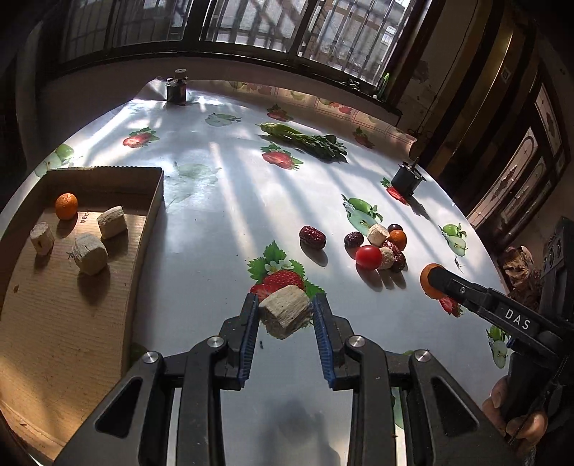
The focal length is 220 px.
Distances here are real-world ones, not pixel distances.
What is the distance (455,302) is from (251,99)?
0.687 metres

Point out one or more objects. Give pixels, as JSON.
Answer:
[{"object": "cardboard box", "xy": [143, 229]}]

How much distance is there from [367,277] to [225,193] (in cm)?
20.4

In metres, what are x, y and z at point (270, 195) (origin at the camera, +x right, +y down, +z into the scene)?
(-0.021, -0.061, 0.291)

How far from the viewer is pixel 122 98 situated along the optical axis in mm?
859

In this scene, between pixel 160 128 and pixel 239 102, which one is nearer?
pixel 160 128

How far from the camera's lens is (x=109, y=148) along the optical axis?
0.879ft

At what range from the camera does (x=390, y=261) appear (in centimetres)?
24.8

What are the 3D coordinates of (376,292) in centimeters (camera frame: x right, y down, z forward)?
(10.5, 5.9, 23.8)

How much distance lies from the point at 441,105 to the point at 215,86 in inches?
56.21

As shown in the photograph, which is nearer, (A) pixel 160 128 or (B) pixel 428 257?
(B) pixel 428 257

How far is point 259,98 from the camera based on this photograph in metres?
0.540

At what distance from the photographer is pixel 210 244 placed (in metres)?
0.215

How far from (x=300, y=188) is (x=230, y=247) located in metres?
0.155

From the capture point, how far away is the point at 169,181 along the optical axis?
25.6 cm

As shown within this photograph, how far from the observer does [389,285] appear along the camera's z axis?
25.2 centimetres

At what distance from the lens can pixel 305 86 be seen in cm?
101.1

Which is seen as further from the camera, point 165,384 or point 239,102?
point 239,102
